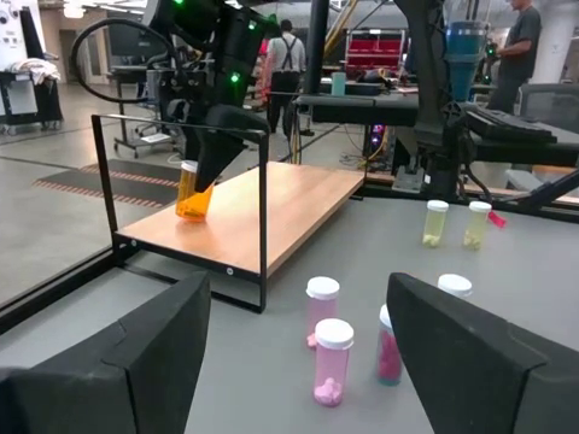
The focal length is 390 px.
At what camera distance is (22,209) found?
7.848 feet

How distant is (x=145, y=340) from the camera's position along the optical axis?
0.213 ft

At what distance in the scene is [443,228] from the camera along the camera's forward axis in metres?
0.626

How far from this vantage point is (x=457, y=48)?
0.626 meters

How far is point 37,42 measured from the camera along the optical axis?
12.433ft

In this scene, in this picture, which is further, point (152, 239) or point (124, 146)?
point (124, 146)

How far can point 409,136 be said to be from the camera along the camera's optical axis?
0.990 meters

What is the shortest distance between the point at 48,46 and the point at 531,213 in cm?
521.5

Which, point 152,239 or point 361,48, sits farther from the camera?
point 361,48

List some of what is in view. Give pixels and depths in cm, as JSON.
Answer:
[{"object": "orange medicine bottle", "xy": [193, 193], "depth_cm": 48.0}]

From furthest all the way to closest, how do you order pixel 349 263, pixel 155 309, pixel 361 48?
pixel 361 48, pixel 349 263, pixel 155 309

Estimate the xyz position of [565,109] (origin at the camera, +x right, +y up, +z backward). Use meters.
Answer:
(1.083, 0.425, -1.600)

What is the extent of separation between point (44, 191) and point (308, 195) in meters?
2.750

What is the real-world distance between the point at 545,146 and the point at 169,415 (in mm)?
1095

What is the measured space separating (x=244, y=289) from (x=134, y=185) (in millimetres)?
2493

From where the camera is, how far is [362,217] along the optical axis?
65.8 cm

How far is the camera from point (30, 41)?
3.745 meters

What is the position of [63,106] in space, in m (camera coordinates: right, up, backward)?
(-2.724, 1.329, -4.519)
